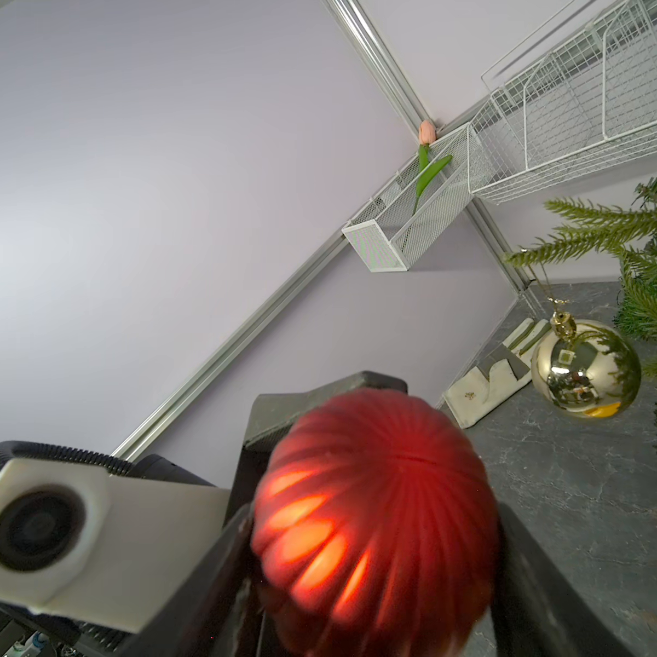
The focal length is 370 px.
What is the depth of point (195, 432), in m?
0.631
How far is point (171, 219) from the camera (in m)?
0.619
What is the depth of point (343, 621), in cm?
6.8
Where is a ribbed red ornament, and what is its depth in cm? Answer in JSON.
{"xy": [375, 512], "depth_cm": 7.3}
